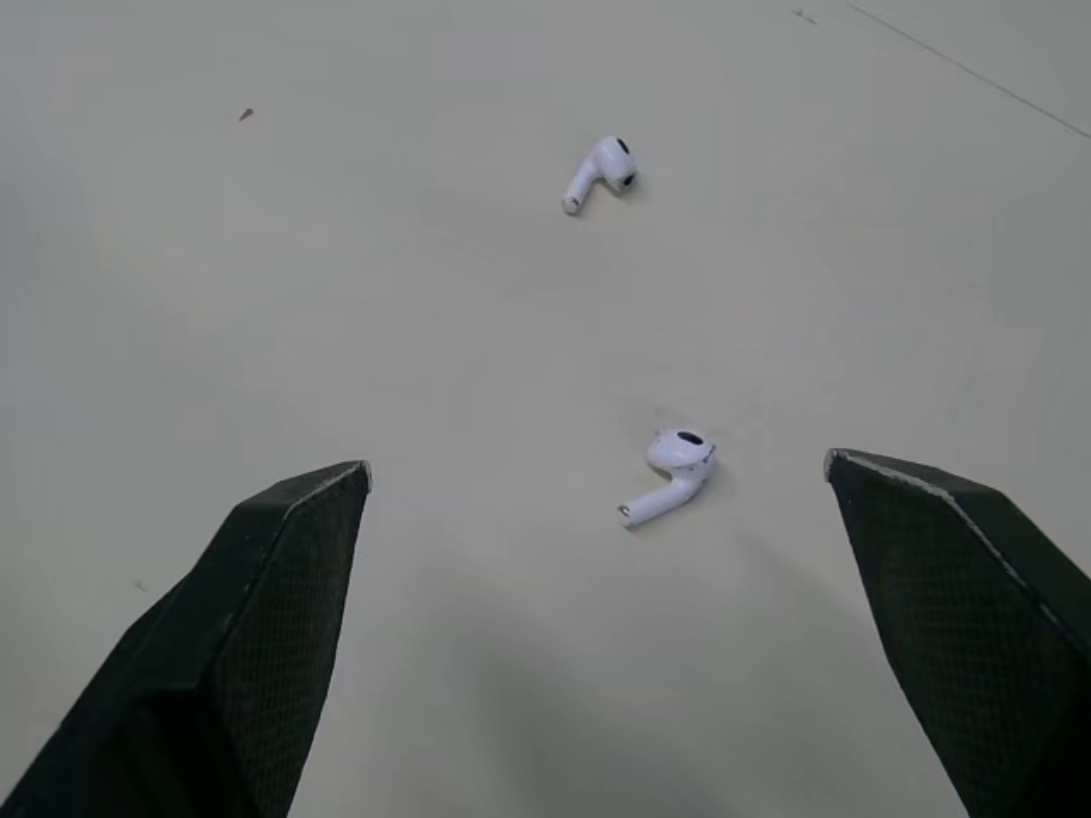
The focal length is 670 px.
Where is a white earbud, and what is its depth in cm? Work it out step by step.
Pixel: (607, 162)
Edges: (571, 184), (631, 157)
Apparent size = √((631 − 571)² + (184 − 157)²) = 66 px
Physical size ≈ 2.2 cm
Depth = focal length × physical size / apparent size = 670 × 2.2 / 66 = 22.3 cm
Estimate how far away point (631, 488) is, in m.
0.173
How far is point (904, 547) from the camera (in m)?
0.081
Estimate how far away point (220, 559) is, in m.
0.067
